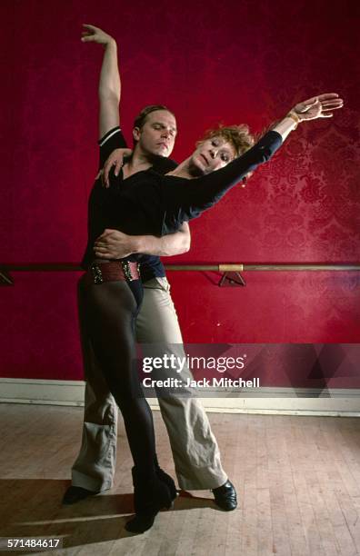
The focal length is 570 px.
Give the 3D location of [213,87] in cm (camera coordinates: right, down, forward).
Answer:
(19, -108, 325)

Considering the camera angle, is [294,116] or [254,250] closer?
[294,116]

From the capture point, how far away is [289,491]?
210 cm

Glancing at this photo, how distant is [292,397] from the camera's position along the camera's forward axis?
10.5 ft

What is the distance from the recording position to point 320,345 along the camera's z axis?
321cm

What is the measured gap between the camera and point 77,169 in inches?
133

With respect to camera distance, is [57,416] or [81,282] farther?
[57,416]

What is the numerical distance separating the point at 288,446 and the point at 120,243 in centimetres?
144

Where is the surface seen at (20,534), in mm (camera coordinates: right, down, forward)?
(-480, 772, 1717)

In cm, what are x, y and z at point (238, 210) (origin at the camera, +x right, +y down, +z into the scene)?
(33, -38, 324)

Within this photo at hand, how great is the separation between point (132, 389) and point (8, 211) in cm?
209

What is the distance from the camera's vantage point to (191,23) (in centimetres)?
325

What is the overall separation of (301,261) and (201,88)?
113 cm

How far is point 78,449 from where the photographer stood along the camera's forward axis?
2.56 meters

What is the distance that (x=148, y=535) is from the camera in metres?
1.75

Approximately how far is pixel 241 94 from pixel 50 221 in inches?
52.3

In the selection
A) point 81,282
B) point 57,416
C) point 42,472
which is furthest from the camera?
point 57,416

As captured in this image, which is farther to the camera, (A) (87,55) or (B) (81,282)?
(A) (87,55)

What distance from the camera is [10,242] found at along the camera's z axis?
3445 mm

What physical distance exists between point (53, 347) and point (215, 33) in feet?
6.74

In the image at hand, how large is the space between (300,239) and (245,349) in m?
0.70

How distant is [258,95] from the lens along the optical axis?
3.21m

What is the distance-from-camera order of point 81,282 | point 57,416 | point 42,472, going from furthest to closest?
point 57,416 > point 42,472 > point 81,282
